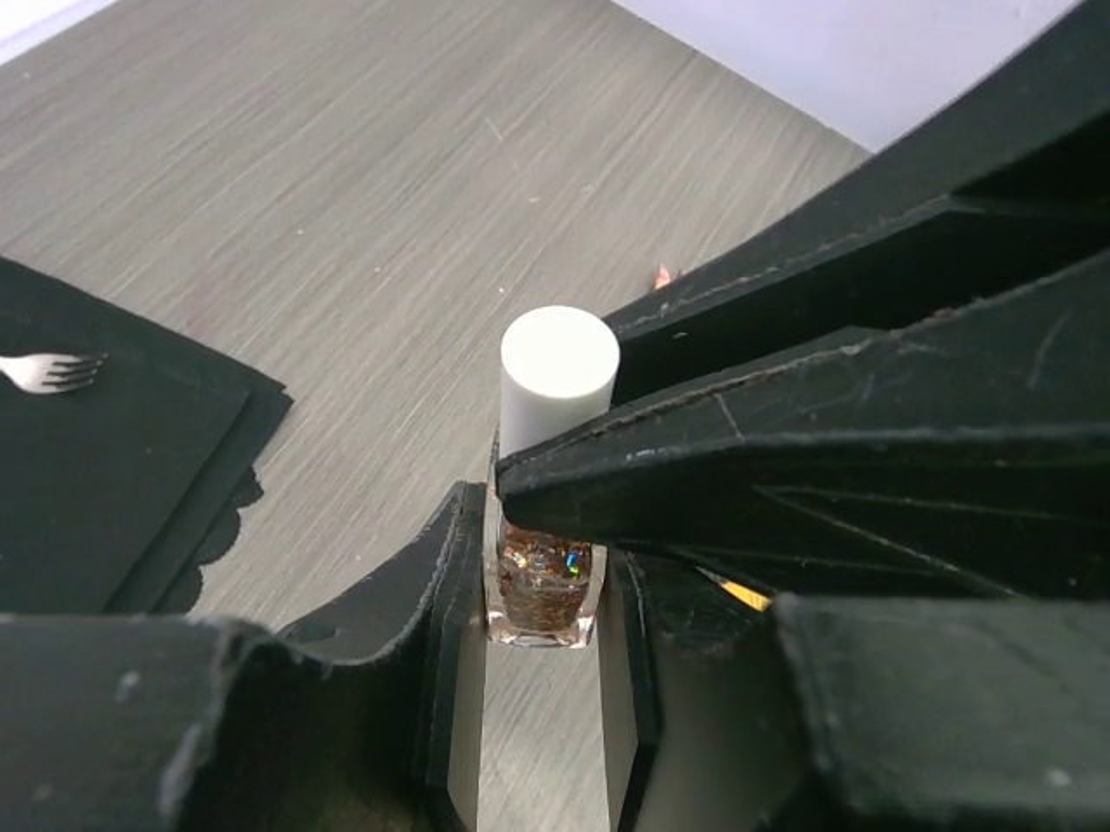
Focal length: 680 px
Query: How far into the scene is the white cap @ (x=561, y=354), counting from the camera?
Result: 8.8 centimeters
Query: How much is the width of the white cap @ (x=561, y=354)?
Result: 1.4 centimeters
